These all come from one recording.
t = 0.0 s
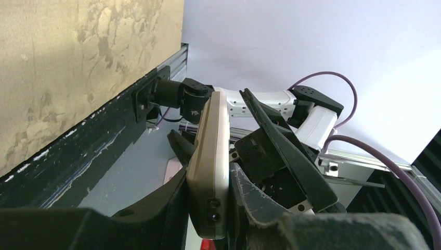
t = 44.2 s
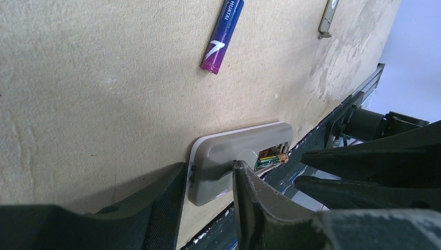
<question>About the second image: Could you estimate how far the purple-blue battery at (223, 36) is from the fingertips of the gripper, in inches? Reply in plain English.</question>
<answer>approx 3 inches</answer>
